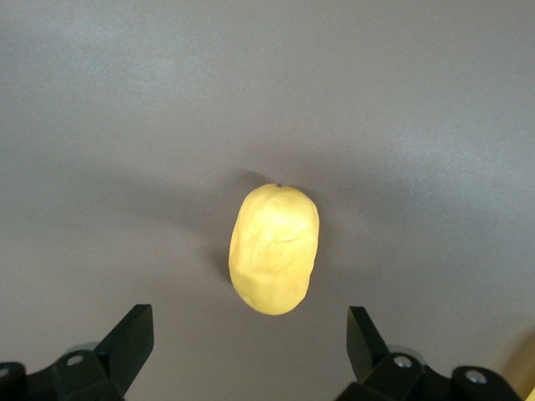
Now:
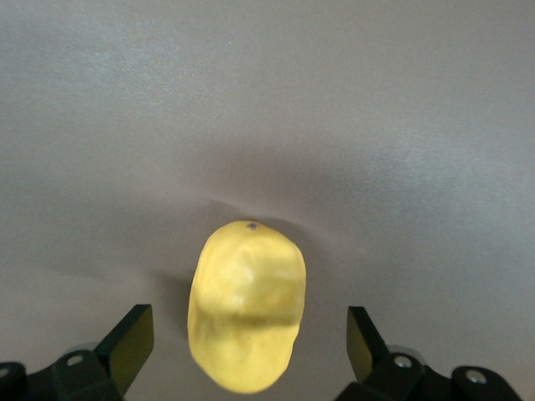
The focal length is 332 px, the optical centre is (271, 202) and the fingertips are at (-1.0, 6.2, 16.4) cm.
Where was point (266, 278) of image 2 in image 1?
[290, 221]
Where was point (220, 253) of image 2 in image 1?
[256, 204]
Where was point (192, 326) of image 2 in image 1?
[234, 257]
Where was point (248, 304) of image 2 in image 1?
[276, 240]
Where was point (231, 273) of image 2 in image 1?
[264, 217]
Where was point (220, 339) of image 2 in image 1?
[254, 267]
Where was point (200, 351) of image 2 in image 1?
[238, 278]
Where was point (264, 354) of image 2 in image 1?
[287, 282]
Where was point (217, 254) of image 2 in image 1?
[253, 205]
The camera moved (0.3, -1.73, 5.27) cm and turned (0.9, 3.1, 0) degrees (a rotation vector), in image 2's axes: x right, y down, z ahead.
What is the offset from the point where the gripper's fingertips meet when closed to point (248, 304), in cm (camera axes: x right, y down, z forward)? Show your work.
Match in image 1: (276, 240)
Lens distortion: small
Without the rotation = (276, 240) rotated by (-0.9, -3.1, 0) degrees = (258, 245)
Shift in y = 245 − 304 = -59 px
Pixels from centre = 245 − 202 = 43 px
Depth = (focal length × move down − pixels from centre × move ahead) ÷ shift = (332 × (-1.73) − 43 × 5.27) ÷ (-59) = (-574.36 − 226.61) ÷ (-59) = -800.97 ÷ (-59) = 13.6 cm
Right of the camera = (x − centre x) × depth ÷ focal length = (248 − 271) × 13.6 ÷ 332 = -0.9 cm
Down from the camera = (y − centre y) × depth ÷ focal length = (304 − 202) × 13.6 ÷ 332 = 4.2 cm
From the fingertips = (right, down, depth) − fingertips = (-0.9, 4.2, 13.6) − (-1.0, 6.2, 16.4) = (0.1, -2.0, -2.8) cm
Would closing now pinch that exact spot? no
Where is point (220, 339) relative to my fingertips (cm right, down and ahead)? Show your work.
Match in image 1: (254, 267)
Lens distortion: small
Without the rotation = (254, 267) rotated by (-0.9, -3.1, 0) degrees = (236, 273)
Shift in y = 273 − 339 = -66 px
Pixels from centre = 273 − 202 = 71 px
Depth = (focal length × move down − pixels from centre × move ahead) ÷ shift = (332 × (-1.73) − 71 × 5.27) ÷ (-66) = (-574.36 − 374.17) ÷ (-66) = -948.53 ÷ (-66) = 14.4 cm
Right of the camera = (x − centre x) × depth ÷ focal length = (220 − 271) × 14.4 ÷ 332 = -2.2 cm
Down from the camera = (y − centre y) × depth ÷ focal length = (339 − 202) × 14.4 ÷ 332 = 5.9 cm
From the fingertips = (right, down, depth) − fingertips = (-2.2, 5.9, 14.4) − (-1.0, 6.2, 16.4) = (-1.2, -0.3, -2.0) cm
Would closing now pinch that exact spot? yes
